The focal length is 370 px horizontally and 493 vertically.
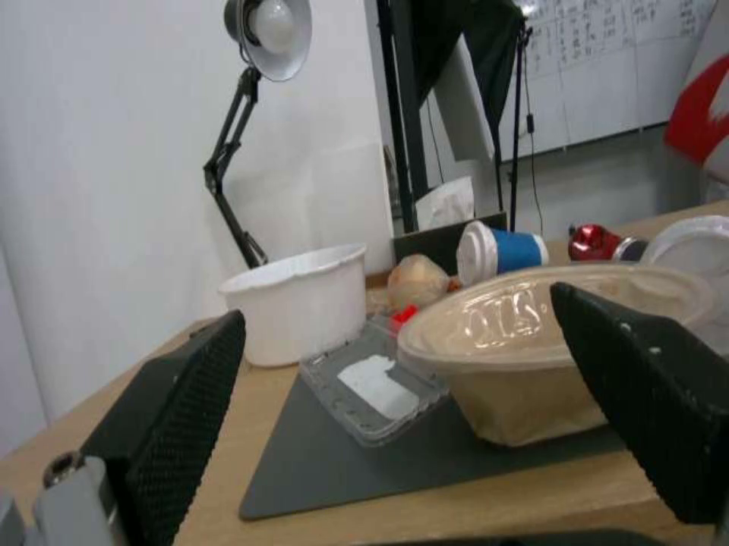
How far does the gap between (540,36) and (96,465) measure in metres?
2.938

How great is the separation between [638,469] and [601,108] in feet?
9.328

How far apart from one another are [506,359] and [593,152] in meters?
3.245

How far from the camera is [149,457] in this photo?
0.074 metres

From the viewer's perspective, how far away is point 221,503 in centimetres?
29.4

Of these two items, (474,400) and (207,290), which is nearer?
(474,400)

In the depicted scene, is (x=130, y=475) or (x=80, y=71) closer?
(x=130, y=475)

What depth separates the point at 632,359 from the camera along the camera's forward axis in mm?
84

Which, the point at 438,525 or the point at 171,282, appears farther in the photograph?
the point at 171,282

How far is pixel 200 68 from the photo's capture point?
818 mm

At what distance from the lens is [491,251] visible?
1.737 feet

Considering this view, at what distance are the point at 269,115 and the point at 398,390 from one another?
2.088 ft

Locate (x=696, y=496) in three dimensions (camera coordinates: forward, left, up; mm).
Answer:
(72, -64, -31)

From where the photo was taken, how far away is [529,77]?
247.8cm

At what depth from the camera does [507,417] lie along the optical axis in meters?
0.244

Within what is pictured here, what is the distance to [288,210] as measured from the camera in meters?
0.848

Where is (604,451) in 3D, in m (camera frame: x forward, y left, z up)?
(0.246, -0.158, -0.085)

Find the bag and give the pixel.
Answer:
[702,105]
